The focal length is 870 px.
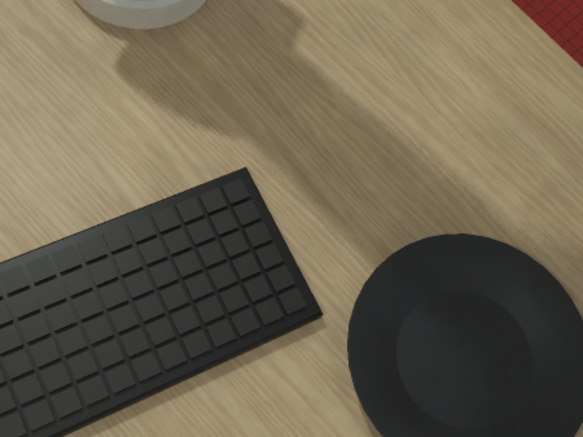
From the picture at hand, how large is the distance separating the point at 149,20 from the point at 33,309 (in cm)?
25.3

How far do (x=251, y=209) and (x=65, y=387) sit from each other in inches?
7.27

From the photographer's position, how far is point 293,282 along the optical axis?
634mm

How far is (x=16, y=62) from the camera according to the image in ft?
2.271

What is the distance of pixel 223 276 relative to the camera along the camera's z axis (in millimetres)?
628

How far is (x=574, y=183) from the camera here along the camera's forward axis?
720 mm

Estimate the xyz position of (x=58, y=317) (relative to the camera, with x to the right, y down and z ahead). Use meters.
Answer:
(-0.161, 0.068, 0.601)

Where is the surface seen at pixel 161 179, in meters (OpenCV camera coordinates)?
(-0.100, -0.030, 0.670)

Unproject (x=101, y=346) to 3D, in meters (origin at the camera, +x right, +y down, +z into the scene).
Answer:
(-0.130, 0.088, 0.597)

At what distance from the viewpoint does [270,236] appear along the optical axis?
0.646 metres

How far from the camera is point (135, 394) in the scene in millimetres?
590

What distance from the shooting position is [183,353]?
0.602 metres

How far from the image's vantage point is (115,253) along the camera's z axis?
627 millimetres

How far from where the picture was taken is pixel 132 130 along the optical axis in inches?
26.90
